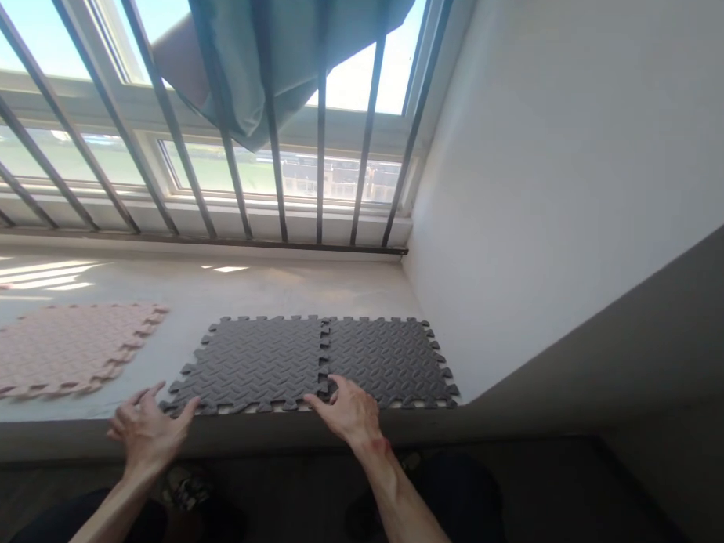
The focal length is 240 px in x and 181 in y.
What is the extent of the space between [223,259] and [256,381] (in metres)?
0.683

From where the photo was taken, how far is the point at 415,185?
0.870 m

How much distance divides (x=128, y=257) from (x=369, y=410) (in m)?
1.146

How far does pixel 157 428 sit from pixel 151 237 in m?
0.816

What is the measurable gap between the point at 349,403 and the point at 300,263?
69.0 centimetres

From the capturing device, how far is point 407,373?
54.4 centimetres

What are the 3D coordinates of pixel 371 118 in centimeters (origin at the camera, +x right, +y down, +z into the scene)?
(2.3, -50.7, 62.2)

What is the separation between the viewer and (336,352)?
0.582m

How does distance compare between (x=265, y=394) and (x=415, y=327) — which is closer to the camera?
(x=265, y=394)

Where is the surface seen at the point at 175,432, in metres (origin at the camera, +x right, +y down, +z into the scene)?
(-0.286, 0.326, 0.361)

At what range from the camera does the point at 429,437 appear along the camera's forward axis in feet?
2.313

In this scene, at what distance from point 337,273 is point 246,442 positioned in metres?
0.873

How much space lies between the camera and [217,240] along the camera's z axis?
87.9cm

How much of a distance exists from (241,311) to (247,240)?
14.54 inches

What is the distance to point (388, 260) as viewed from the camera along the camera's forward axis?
1.042 metres

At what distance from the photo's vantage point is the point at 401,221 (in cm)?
92.8

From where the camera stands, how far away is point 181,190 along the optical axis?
2.901ft

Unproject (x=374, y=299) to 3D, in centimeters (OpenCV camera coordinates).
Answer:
(4.3, 12.3, 79.9)

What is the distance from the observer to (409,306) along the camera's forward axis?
0.791m
